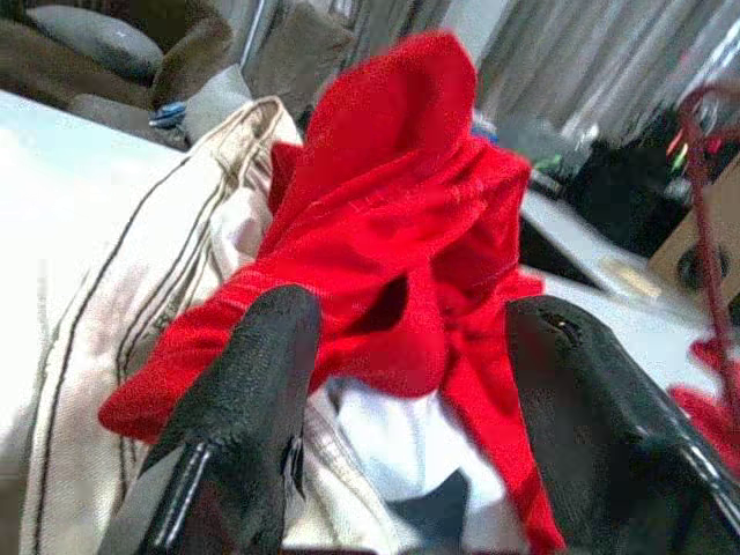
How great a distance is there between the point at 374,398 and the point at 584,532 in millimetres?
122

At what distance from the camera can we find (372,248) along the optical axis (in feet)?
0.535

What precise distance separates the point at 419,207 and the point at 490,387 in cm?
9.7

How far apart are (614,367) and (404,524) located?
0.452 ft

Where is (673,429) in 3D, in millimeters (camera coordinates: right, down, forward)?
(38, 19, 60)

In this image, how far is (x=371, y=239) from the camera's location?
0.540ft

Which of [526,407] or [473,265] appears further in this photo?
[473,265]

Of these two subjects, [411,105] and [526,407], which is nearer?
[526,407]

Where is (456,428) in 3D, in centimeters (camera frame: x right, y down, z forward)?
(3.4, 6.3, 19.8)

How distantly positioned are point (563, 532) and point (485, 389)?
0.485 feet

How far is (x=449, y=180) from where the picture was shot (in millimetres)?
197

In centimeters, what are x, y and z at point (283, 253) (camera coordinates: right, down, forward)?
(-3.0, -0.8, 15.9)

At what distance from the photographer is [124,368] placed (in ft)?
0.502

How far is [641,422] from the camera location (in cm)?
6.1

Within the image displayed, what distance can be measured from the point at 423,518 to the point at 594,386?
139 mm

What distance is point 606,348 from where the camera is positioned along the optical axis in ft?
0.243

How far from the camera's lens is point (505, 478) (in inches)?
7.42

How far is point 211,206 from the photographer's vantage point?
0.244m

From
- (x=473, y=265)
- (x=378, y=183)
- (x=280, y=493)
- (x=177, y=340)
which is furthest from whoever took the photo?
(x=473, y=265)

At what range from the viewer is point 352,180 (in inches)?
7.19

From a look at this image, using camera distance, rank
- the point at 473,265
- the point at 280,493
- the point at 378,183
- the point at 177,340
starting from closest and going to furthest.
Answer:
the point at 280,493
the point at 177,340
the point at 378,183
the point at 473,265
